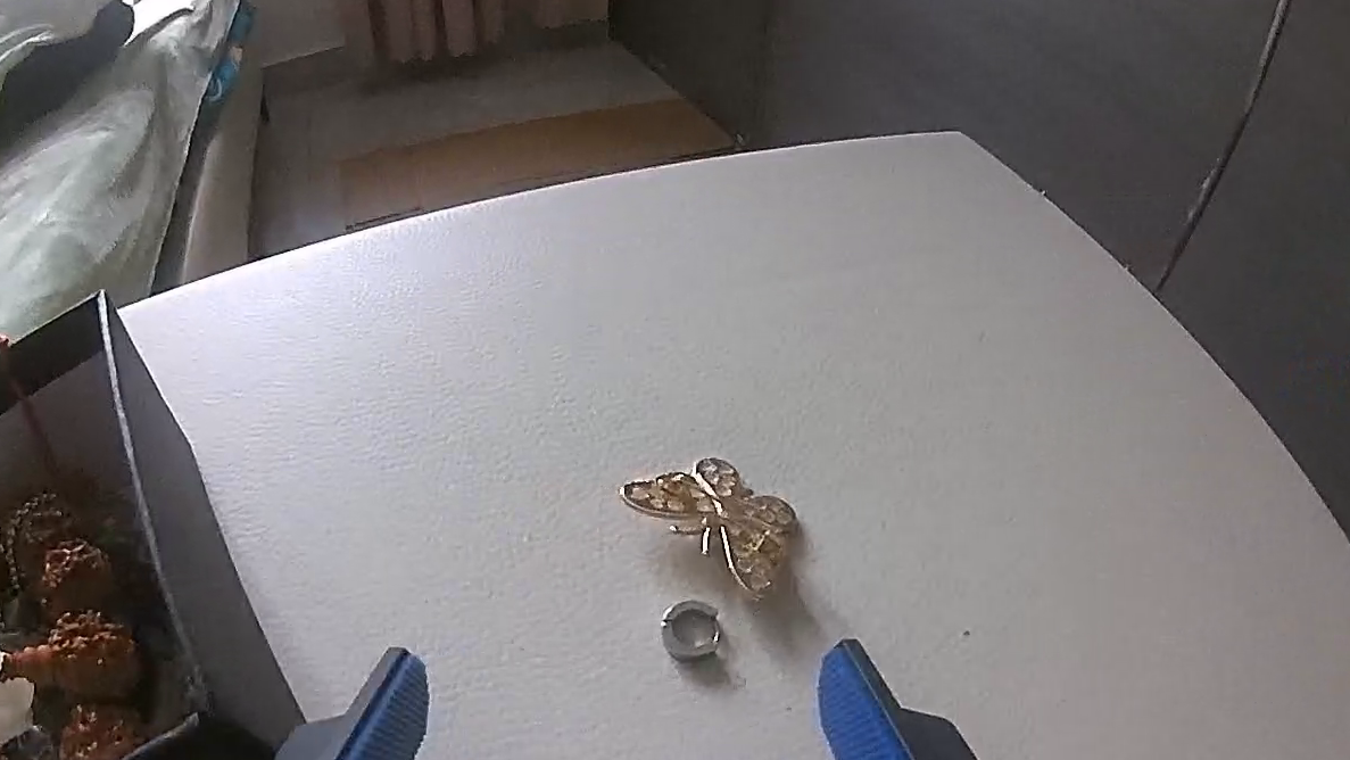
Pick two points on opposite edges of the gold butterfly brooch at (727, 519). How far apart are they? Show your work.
True span ≈ 3.6 cm
Edge pixels: (662, 472), (787, 562)
Apparent span = √((787 - 662)² + (562 - 472)²) = 154 px
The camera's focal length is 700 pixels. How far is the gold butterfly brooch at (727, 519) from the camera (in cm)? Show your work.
Distance = focal length × true span / apparent span = 700 × 3.6 / 154 = 16.4 cm
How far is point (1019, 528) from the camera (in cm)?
16.3
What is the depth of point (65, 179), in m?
0.322
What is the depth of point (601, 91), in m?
1.305
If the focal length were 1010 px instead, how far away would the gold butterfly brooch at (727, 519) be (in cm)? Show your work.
Distance = focal length × true span / apparent span = 1010 × 3.6 / 154 = 23.6 cm
